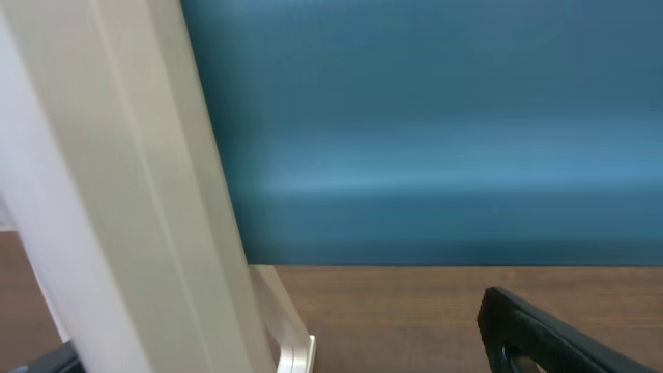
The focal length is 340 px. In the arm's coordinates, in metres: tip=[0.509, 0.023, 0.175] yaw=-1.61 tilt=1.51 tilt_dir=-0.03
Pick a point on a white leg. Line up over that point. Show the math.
White leg: at (136, 207)
Where the gripper would land: (330, 292)
Error right in the image: about -0.023 m
Error up in the image: about -0.027 m (as if seen from straight overhead; perspective puts the point's pixel above the landing spot)
Image right, in the arm's axes = (cos(yaw), sin(yaw)) = (cos(-1.61), sin(-1.61)) = (-0.039, -0.999)
Image up, in the arm's axes = (-sin(yaw), cos(yaw)) = (0.999, -0.039)
Move = error right * image right + error up * image up = -0.023 * (-0.039, -0.999) + (-0.027) * (0.999, -0.039) = (-0.026, 0.024) m
Target = tip + move = (0.509, 0.023) + (-0.026, 0.024) = (0.483, 0.047) m
Distance to move = sqrt((-0.026)^2 + 0.024^2) = 0.035 m
Lined up to begin with (within 0.02 m)? 0.035 >= 0.02, so no
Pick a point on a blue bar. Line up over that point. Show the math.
Blue bar: at (435, 123)
Where the gripper would land: (330, 292)
Error right in the image: about 0.027 m
Error up in the image: about -0.003 m
Image right, in the arm's axes = (cos(yaw), sin(yaw)) = (cos(-1.61), sin(-1.61)) = (-0.039, -0.999)
Image up, in the arm's axes = (-sin(yaw), cos(yaw)) = (0.999, -0.039)
Move = error right * image right + error up * image up = 0.027 * (-0.039, -0.999) + (-0.003) * (0.999, -0.039) = (-0.004, -0.027) m
Target = tip + move = (0.509, 0.023) + (-0.004, -0.027) = (0.505, -0.004) m
Distance to move = sqrt((-0.004)^2 + (-0.027)^2) = 0.027 m
Lined up to begin with (within 0.02 m)? 0.027 >= 0.02, so no
